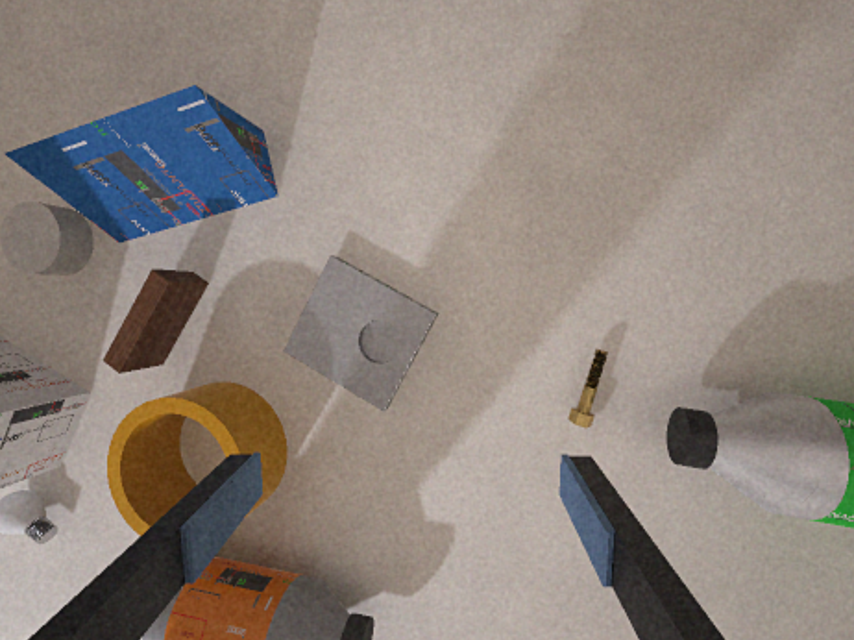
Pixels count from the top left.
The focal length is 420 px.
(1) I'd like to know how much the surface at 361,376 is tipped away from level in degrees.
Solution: 0
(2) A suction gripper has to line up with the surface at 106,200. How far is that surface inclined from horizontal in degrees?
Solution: 54
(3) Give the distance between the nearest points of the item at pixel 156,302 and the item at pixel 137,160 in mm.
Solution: 35
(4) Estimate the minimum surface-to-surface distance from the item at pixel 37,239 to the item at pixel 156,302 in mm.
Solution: 79
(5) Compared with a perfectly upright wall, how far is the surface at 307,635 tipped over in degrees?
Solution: 41
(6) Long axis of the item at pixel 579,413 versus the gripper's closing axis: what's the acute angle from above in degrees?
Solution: 74
